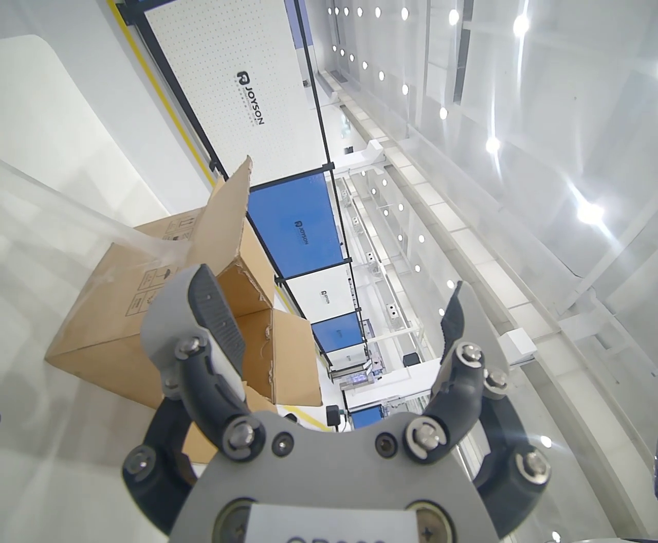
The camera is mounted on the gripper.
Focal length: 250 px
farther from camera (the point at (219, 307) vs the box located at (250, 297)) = box located at (250, 297)
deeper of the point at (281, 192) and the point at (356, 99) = point at (356, 99)
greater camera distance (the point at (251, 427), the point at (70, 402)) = point at (70, 402)
